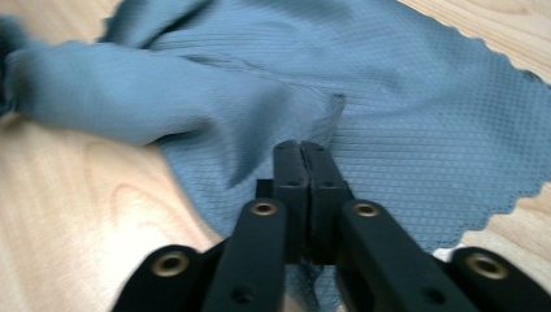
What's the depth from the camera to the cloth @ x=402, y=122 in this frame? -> 10.9 centimeters
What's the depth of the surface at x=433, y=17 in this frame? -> 15.9 centimeters
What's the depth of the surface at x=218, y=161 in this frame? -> 10.2 centimeters
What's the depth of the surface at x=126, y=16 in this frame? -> 14.9 centimeters
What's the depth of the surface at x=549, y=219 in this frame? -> 10.6 centimeters
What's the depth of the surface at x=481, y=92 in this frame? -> 11.4 centimeters
